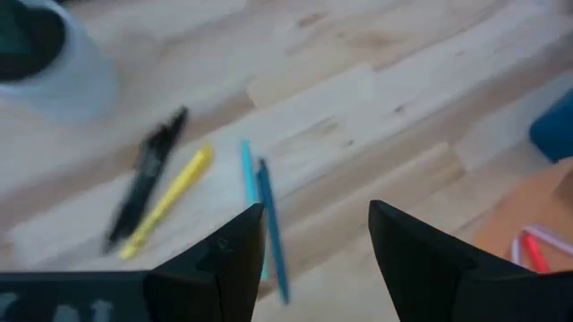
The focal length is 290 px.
(1) The black pen - right of the hand or not?
Solution: no
(2) Distance from the jaw tips to the yellow marker along the approach axis? (in mm) No need to be exact. Digits only.
Solution: 164
(3) Would a 100 mm advance of the TCP along its approach vector fall short of the black pen?
Solution: yes
(4) Does the end effector have to travel left to line up with the yellow marker?
Solution: yes
